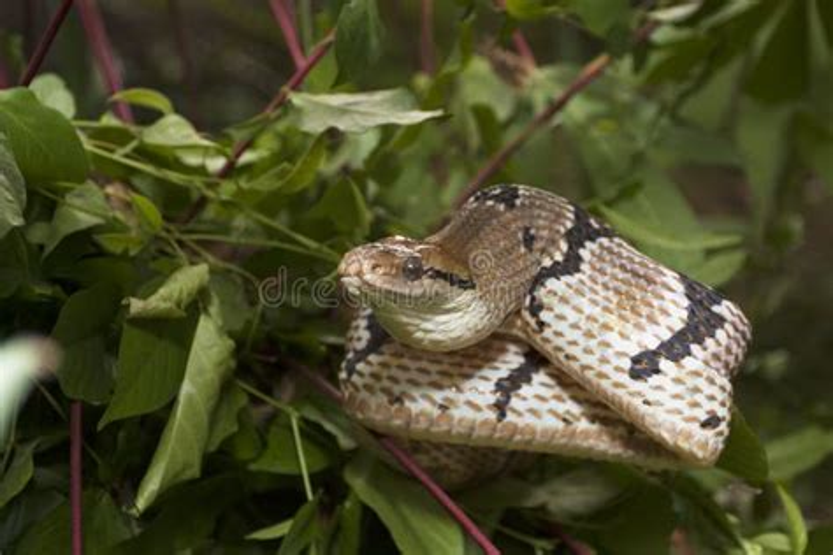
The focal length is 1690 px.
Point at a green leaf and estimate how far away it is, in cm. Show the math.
Position in the image: (190, 413)
Endpoints: (141, 511), (220, 329)
Span in pixels = √((220 - 141)² + (511 - 329)²) = 198 px
Physical span ≈ 6.0 cm
Depth = focal length · physical span / span in pixels = 1690 · 6.0 / 198 = 51.2 cm
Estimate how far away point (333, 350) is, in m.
0.590
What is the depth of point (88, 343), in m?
0.505
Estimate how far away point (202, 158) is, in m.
0.574
